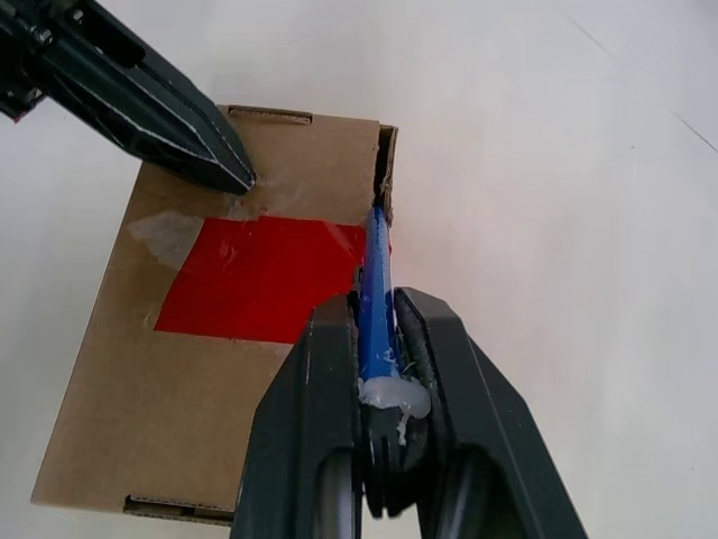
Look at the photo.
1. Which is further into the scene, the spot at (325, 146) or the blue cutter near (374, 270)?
the spot at (325, 146)
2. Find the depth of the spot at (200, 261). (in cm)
13.8 centimeters
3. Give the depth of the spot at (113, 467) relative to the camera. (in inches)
4.3 inches
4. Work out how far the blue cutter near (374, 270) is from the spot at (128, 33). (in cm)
10.8 centimeters
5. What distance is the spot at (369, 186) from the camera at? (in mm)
152 millimeters
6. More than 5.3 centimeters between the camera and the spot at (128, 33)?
yep
